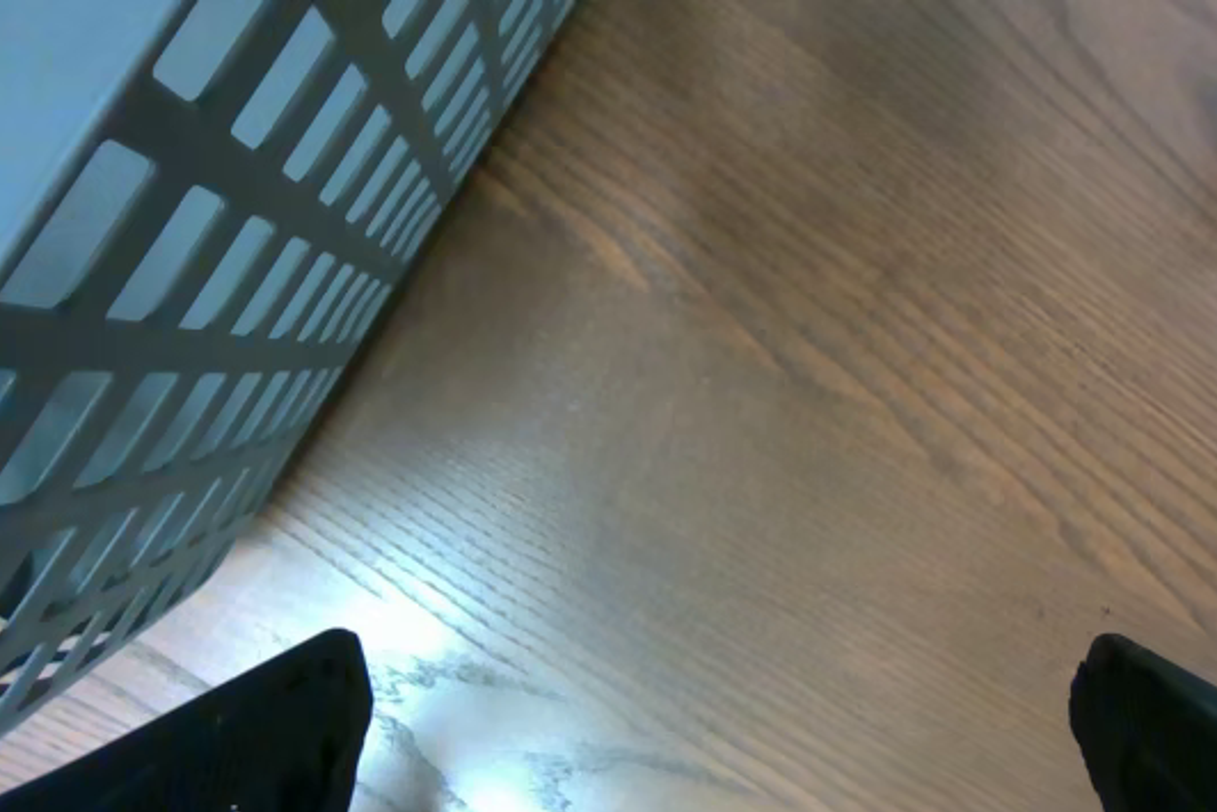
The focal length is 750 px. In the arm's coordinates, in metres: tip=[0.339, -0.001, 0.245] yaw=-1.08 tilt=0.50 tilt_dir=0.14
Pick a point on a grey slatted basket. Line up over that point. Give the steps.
Grey slatted basket: at (195, 275)
Spot straight below the gripper: (612, 490)
Error right in the image ~ -0.091 m
Error up in the image ~ 0.060 m
Image right, in the arm's axes = (cos(yaw), sin(yaw)) = (cos(-1.08), sin(-1.08)) = (0.471, -0.882)
Image up, in the arm's axes = (-sin(yaw), cos(yaw)) = (0.882, 0.471)
Move = error right * image right + error up * image up = -0.091 * (0.471, -0.882) + 0.060 * (0.882, 0.471) = (0.010, 0.109) m
Goal = tip + move = (0.339, -0.001) + (0.010, 0.109) = (0.349, 0.108) m
Length of the move = sqrt(0.010**2 + 0.109**2) = 0.109 m
Lined up already (within 0.02 m)? 0.109 >= 0.02, so no
